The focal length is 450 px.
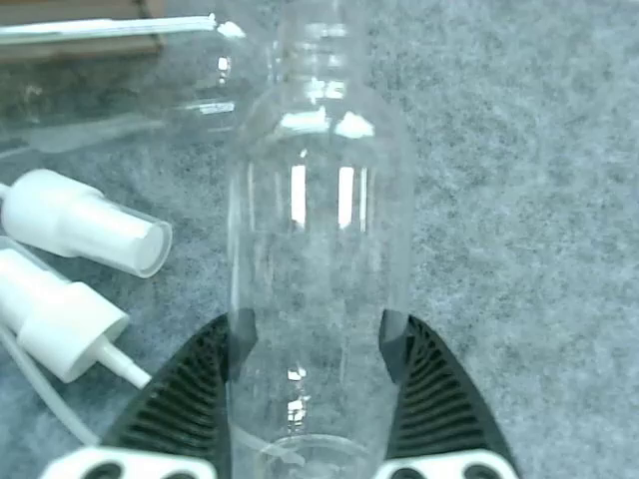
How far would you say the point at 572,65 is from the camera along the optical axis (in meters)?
0.169

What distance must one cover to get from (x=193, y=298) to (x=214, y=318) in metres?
0.010

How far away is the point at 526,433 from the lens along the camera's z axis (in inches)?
5.35

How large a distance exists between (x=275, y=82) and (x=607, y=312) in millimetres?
136

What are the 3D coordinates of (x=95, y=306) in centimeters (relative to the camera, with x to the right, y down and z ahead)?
(-6.6, 1.9, 12.8)

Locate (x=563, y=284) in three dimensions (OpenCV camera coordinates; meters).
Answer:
(0.076, 0.015, 0.148)

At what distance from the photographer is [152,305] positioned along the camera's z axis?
0.451ft

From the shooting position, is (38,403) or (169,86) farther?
(169,86)

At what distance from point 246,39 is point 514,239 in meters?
0.117

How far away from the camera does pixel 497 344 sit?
0.141m

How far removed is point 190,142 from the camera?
15.1cm

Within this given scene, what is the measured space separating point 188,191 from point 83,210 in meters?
0.031

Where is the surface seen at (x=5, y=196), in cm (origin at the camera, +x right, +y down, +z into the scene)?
(-9.7, -1.3, 13.4)

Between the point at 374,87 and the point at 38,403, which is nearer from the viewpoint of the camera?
the point at 38,403

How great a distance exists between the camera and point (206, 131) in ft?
0.500

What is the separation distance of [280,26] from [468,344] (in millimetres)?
127

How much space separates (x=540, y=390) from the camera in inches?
5.48

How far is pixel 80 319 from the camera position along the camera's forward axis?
0.124 meters

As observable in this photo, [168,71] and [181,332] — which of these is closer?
[181,332]

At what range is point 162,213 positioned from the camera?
144 millimetres
